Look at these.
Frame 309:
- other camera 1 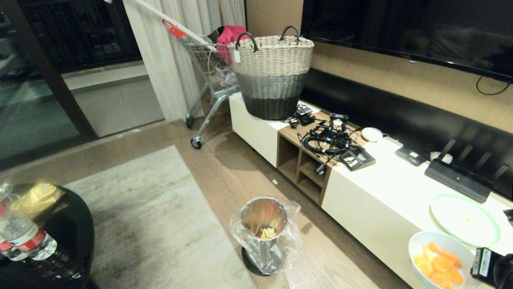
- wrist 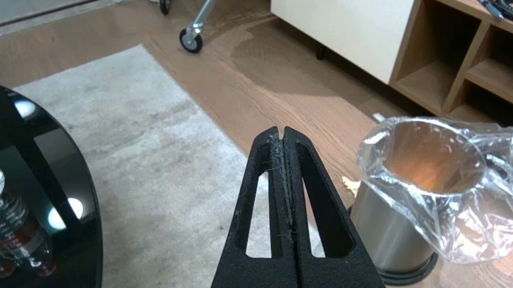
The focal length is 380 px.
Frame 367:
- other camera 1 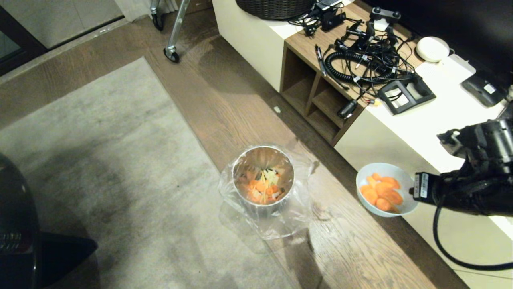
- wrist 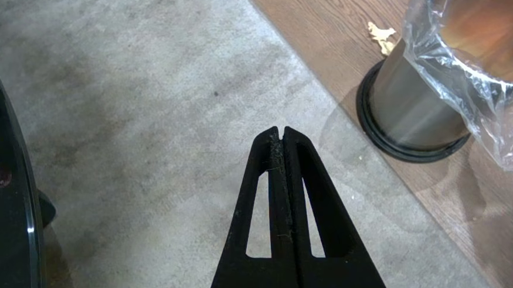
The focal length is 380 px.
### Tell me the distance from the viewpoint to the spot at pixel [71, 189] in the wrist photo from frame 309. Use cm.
Around 45 cm.

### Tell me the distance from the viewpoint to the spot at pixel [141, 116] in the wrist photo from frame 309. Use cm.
About 124 cm.

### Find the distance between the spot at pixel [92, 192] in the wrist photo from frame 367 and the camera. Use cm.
Around 71 cm.

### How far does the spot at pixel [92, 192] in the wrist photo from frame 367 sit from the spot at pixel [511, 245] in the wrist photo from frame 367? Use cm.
Around 78 cm.

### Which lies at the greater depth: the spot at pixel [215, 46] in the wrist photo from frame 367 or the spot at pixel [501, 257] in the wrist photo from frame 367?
I think the spot at pixel [215, 46] in the wrist photo from frame 367.

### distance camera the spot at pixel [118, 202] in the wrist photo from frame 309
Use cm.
Roughly 98 cm from the viewpoint.

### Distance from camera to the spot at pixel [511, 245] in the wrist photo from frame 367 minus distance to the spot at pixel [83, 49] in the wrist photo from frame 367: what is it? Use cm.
Depth difference is -13 cm.

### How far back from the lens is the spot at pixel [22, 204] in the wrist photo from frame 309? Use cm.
43 cm from the camera.

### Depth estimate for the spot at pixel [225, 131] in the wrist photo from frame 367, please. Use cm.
76 cm from the camera.

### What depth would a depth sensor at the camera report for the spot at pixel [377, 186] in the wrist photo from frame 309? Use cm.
Maybe 64 cm.

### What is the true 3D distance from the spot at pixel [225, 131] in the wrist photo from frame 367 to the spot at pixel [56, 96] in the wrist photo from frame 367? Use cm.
They're about 36 cm apart.

